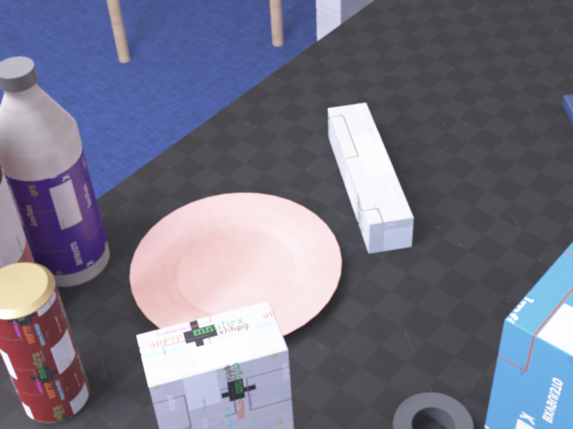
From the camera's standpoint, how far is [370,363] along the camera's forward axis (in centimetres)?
73.3

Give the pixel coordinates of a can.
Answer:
(39, 344)

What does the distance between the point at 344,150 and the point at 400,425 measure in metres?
0.303

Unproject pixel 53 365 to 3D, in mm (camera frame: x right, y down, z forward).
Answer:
(-171, 111, 659)

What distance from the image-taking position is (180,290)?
796mm

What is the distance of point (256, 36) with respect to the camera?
7.420 ft

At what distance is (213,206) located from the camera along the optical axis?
86.2 centimetres

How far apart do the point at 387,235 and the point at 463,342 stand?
0.124 m

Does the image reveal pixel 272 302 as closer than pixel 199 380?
No

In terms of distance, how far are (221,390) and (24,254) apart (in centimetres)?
26.2

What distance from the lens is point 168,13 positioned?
92.91 inches

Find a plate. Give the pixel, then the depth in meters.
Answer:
(236, 261), 0.819 meters

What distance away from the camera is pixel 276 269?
0.810m

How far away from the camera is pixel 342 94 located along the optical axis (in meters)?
1.006

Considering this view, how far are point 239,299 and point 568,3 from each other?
622 millimetres

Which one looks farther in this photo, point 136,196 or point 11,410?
point 136,196

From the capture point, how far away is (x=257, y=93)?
3.333 feet

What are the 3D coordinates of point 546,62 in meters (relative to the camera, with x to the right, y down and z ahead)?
(0.299, -0.175, 1.034)

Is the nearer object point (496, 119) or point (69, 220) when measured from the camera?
point (69, 220)
